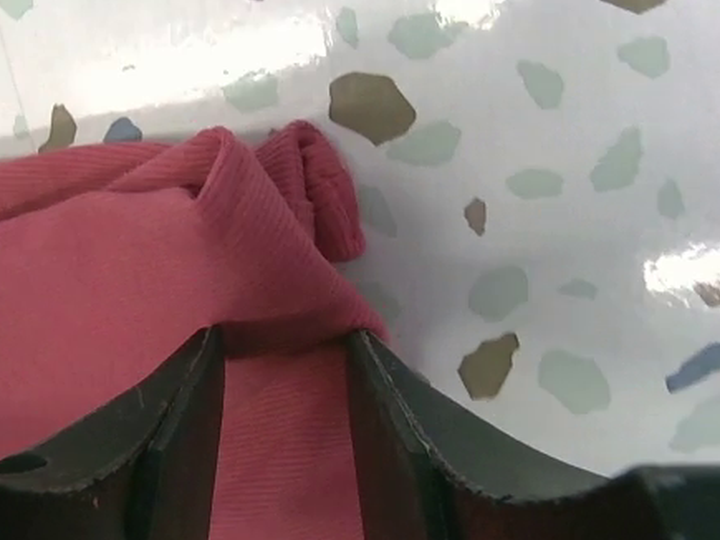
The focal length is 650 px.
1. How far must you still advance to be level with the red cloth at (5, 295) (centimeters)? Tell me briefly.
Roughly 2.5 centimeters.
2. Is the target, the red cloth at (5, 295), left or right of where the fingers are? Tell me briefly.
Easy: left.
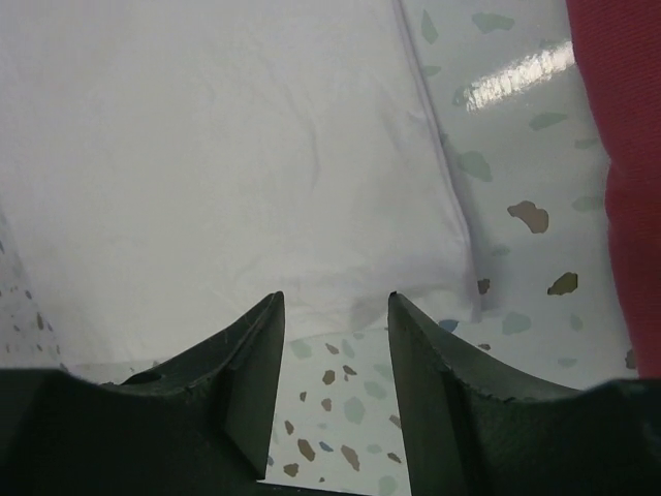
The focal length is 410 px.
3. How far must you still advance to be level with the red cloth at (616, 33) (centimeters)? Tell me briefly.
Roughly 6.8 centimeters.
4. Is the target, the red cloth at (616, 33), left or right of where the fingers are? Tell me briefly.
Easy: right.
